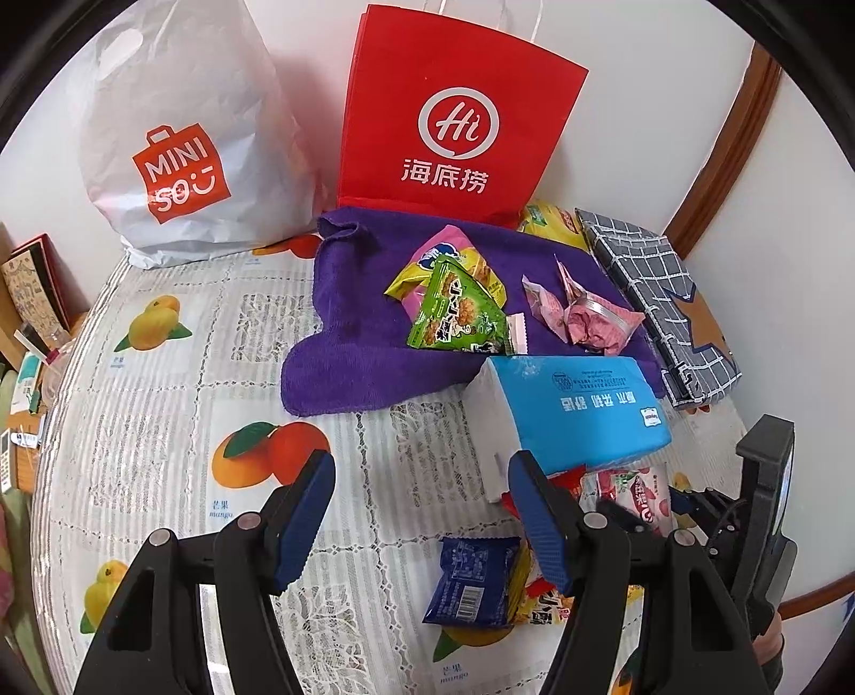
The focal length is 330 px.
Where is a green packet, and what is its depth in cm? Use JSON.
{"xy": [458, 315], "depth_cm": 21.8}
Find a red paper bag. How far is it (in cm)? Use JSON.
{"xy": [455, 114], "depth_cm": 25.1}
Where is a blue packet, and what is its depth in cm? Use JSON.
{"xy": [470, 594], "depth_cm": 15.6}
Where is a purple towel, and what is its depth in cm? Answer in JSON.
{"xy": [360, 363], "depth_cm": 21.0}
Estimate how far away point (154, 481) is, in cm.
15.7
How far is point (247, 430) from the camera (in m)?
0.198
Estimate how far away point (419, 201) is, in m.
0.335
